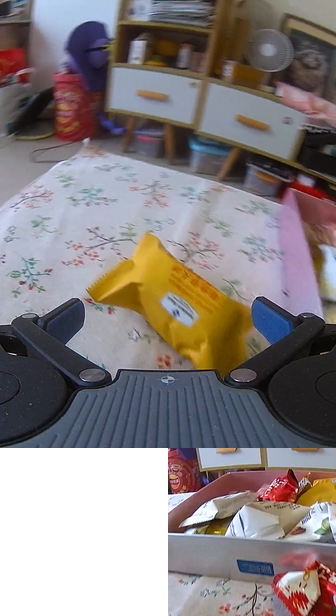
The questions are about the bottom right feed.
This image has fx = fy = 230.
**Question:** am i right that the box located at (209, 557) is further from camera than the red packet located at (318, 596)
**Answer:** Yes

**Question:** Camera-to-pixel (239, 469) range, in centimetres?
**Answer:** 113.9 cm

**Question:** Looking at this photo, is pixel (286, 533) or pixel (173, 569) farther from where the picture was taken?
**Answer:** Pixel (173, 569)

**Question:** What's the distance to pixel (179, 596) from the camera position, in centimetres?
**Answer:** 20.1 cm

**Question:** How far away does pixel (266, 568) sit from the point where this was shot, in centimetres?
**Answer:** 18.2 cm

**Question:** how far away is pixel (303, 520) from the camera in this shot
In centimetres, please.
**Answer:** 18.9 cm

**Question:** Calculate the distance from pixel (266, 568) to the red packet located at (318, 596). In centimetres, please.
**Answer:** 5.5 cm

